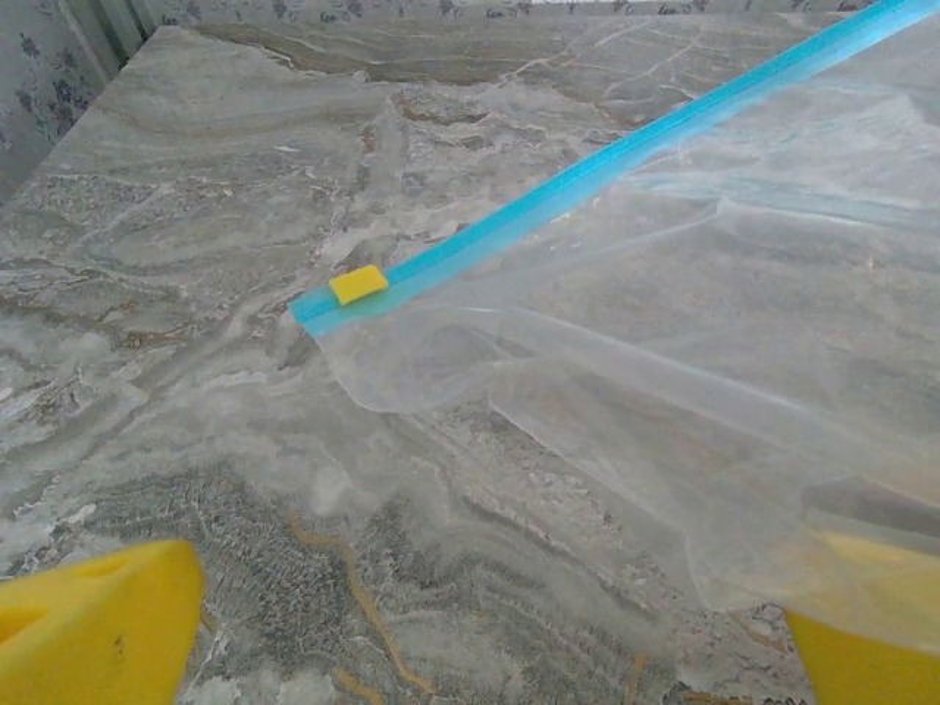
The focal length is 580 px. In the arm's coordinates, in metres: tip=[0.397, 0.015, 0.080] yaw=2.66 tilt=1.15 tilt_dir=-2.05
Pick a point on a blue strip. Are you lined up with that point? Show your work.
Blue strip: pixel (317, 309)
Spot straight below the gripper: (491, 660)
Error right in the picture ≈ -0.062 m
Error up in the picture ≈ 0.117 m
Picture right, in the arm's axes = (cos(yaw), sin(yaw)) = (cos(2.66), sin(2.66)) = (-0.886, 0.463)
Picture up, in the arm's axes = (-sin(yaw), cos(yaw)) = (-0.463, -0.886)
Move = error right × picture right + error up × picture up = -0.062 × (-0.886, 0.463) + 0.117 × (-0.463, -0.886) = (0.001, -0.132) m
Goal = tip + move = (0.397, 0.015) + (0.001, -0.132) = (0.398, -0.117) m
Distance to move = √(0.001² + (-0.132)²) = 0.132 m
Lined up (within 0.02 m)? 0.132 ≥ 0.02, so no
